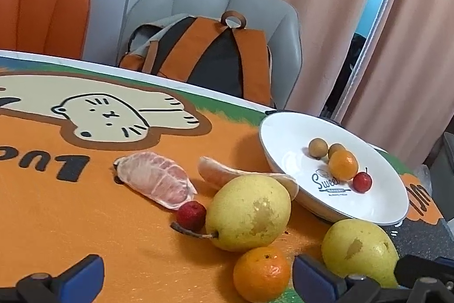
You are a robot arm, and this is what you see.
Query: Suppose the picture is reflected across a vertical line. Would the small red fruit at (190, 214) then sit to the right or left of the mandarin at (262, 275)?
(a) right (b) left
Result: (a)
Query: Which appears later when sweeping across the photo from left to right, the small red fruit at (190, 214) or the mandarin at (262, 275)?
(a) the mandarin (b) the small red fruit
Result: (a)
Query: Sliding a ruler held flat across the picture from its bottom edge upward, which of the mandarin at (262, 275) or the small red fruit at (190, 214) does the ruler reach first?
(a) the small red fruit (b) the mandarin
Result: (b)
